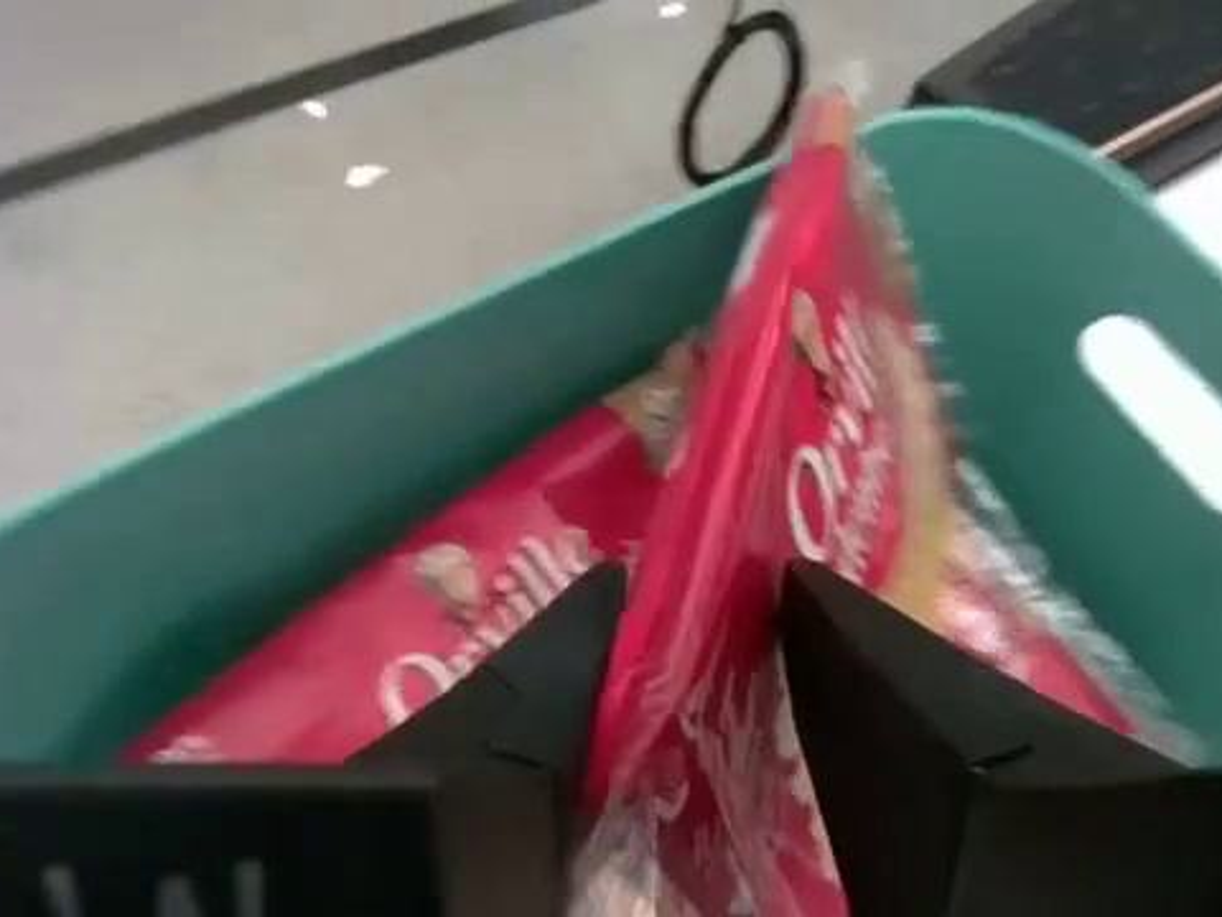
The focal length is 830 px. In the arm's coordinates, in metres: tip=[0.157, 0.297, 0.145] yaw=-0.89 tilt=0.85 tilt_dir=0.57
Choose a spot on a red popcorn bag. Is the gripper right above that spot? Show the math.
Red popcorn bag: at (795, 436)
Going straight down, the gripper lands at: (711, 610)
Gap right in the picture: about 0.010 m
Gap up in the picture: about 0.022 m
Picture right, in the arm's axes = (cos(yaw), sin(yaw)) = (cos(-0.89), sin(-0.89)) = (0.629, -0.777)
Picture up, in the arm's axes = (-sin(yaw), cos(yaw)) = (0.777, 0.629)
Move = gap right * picture right + gap up * picture up = 0.010 * (0.629, -0.777) + 0.022 * (0.777, 0.629) = (0.023, 0.006) m
Target = tip + move = (0.157, 0.297) + (0.023, 0.006) = (0.180, 0.303) m
Distance to move = sqrt(0.023^2 + 0.006^2) = 0.024 m
Lined up (within 0.02 m)? 0.024 >= 0.02, so no
